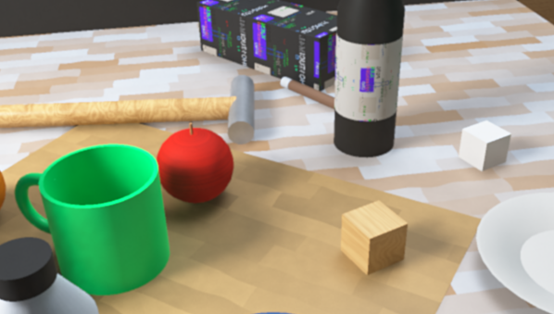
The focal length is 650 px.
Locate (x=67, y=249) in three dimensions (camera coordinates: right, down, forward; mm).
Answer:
(-149, 66, 461)

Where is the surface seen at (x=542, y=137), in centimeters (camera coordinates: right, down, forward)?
(26.4, -1.9, 65.8)

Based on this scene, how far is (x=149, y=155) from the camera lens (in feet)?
1.614

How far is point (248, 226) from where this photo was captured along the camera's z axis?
0.544 m

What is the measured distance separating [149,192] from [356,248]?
0.159 metres

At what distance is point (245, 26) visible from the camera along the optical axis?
794 millimetres

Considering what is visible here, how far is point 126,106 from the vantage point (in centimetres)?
68.7

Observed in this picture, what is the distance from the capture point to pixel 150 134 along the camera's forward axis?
681 mm

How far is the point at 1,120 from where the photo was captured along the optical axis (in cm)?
68.5

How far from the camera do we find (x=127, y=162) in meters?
0.511

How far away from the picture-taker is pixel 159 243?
1.598 feet

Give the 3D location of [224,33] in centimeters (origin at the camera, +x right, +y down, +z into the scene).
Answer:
(-6.6, -15.5, 82.7)

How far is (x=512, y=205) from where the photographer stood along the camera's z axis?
0.535 meters
